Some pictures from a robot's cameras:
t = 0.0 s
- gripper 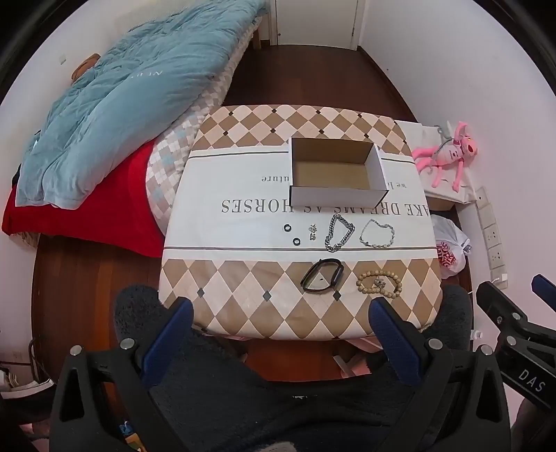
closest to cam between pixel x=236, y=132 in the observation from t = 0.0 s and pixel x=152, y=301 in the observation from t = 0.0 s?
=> Pixel x=152, y=301 in the observation from t = 0.0 s, I think.
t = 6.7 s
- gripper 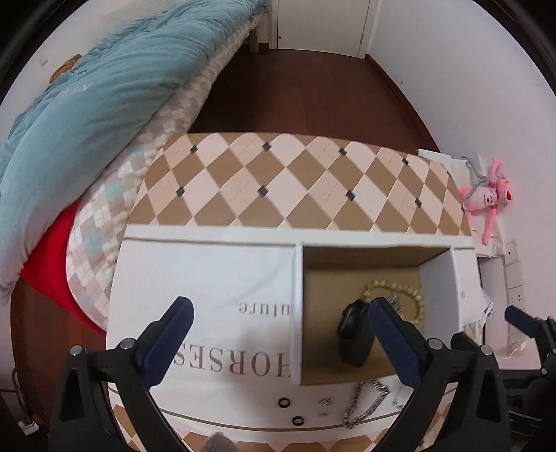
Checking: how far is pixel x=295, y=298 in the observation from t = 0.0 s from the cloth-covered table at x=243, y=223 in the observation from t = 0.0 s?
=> They're about 17cm apart.
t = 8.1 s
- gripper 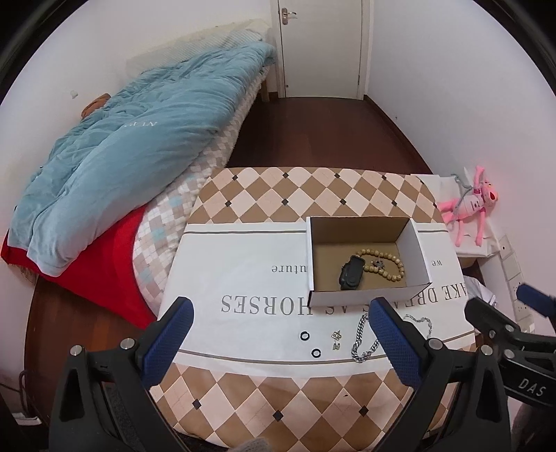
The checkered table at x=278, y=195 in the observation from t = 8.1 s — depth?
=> Depth: 45cm.
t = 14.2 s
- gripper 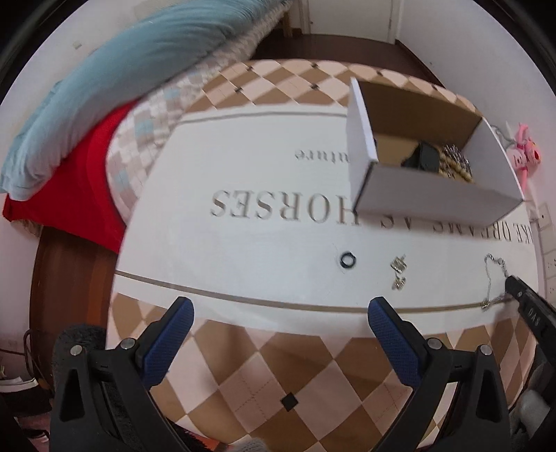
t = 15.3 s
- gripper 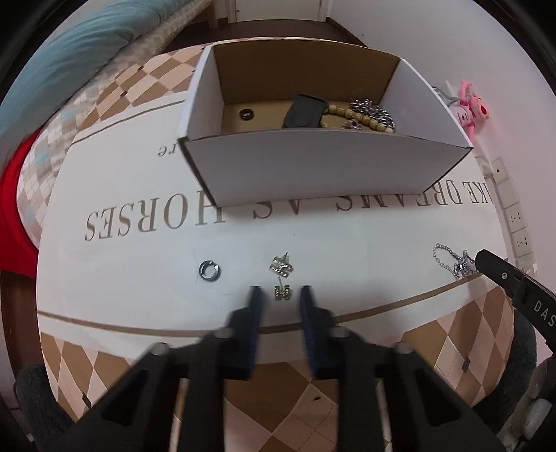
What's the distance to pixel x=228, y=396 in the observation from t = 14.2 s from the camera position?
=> Close to 14cm.
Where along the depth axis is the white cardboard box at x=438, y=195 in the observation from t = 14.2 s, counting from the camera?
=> It's roughly 13cm from the lens.
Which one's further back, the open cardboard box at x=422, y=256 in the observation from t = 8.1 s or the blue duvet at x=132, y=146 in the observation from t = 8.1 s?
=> The blue duvet is further away.
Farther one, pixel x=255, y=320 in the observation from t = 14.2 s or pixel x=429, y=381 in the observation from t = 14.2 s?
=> Probably pixel x=255, y=320 in the observation from t = 14.2 s.
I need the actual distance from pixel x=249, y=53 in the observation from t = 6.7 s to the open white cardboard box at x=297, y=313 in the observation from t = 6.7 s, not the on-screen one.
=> 213cm or so.
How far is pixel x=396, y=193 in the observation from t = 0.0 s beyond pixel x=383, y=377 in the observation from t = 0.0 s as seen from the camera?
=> Close to 14cm.
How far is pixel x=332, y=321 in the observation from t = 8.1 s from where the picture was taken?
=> Maybe 29cm.
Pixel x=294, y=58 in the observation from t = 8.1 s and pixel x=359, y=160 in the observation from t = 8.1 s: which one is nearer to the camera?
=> Pixel x=359, y=160 in the observation from t = 8.1 s sits closer.
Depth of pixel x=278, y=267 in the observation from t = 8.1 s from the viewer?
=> 35cm.
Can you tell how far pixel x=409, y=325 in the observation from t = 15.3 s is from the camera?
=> I'd estimate 13cm.
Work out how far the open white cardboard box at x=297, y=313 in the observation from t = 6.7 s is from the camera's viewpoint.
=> 16cm, roughly.
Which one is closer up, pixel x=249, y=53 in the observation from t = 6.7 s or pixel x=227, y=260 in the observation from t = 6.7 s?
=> Pixel x=227, y=260 in the observation from t = 6.7 s, it seems.
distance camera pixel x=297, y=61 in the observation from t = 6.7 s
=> It's 132cm away.
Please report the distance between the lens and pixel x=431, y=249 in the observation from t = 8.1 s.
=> Estimated at 35cm.
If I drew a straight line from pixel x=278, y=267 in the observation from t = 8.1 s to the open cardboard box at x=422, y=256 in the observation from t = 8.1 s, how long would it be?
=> Somewhere around 23cm.
